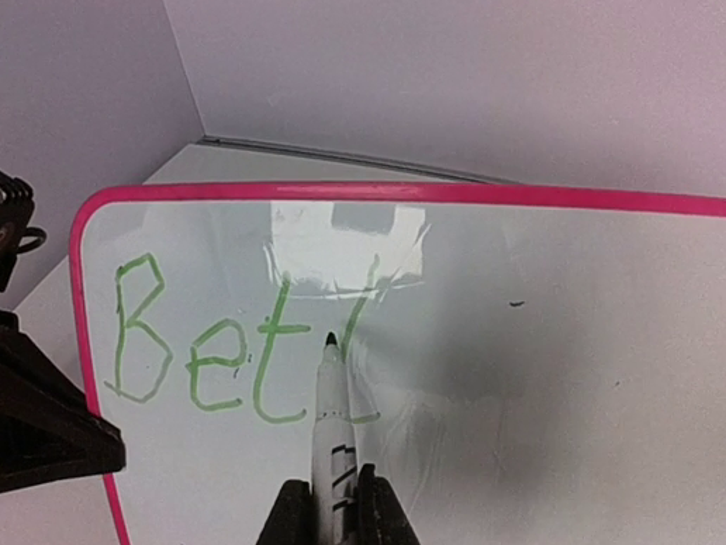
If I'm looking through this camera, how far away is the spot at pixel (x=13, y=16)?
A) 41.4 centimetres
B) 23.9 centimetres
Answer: A) 41.4 centimetres
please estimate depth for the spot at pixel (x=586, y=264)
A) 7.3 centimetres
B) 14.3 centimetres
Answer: B) 14.3 centimetres
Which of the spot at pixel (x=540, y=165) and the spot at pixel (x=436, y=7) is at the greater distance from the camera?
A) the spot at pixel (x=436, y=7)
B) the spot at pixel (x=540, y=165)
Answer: B) the spot at pixel (x=540, y=165)
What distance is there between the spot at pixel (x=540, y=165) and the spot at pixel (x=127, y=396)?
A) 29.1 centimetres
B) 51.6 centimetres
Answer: B) 51.6 centimetres
